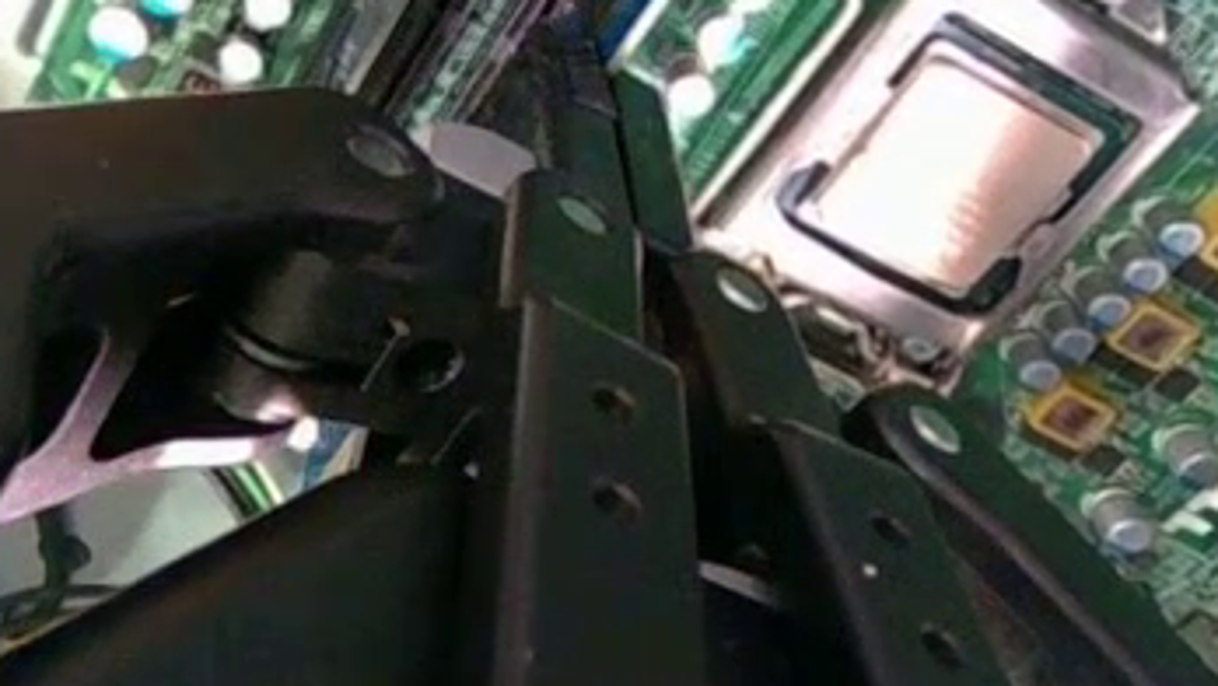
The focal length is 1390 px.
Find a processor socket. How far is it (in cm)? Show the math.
Pixel: (936, 155)
Endpoints: (809, 296), (1081, 4)
Size in the image = sqrt((1081 - 809)^2 + (296 - 4)^2) = 399 px
Physical size: about 5.6 cm
Distance from the camera = focal length * physical size / size in the image = 1390 * 5.6 / 399 = 19.5 cm
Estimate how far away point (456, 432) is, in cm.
10.3
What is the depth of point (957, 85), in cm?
18.7
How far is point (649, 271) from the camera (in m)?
0.13
